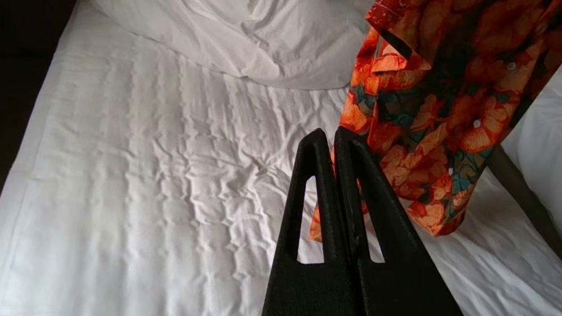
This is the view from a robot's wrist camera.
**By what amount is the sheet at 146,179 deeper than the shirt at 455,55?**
348 mm

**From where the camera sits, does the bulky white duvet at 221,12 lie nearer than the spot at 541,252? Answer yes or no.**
no

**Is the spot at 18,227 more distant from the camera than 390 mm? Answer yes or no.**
yes

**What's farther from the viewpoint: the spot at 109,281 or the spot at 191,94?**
the spot at 191,94

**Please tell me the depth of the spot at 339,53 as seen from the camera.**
1183 mm

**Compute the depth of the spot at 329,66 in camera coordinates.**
1188 mm

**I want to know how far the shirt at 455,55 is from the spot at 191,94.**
755 mm

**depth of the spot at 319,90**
1225 mm

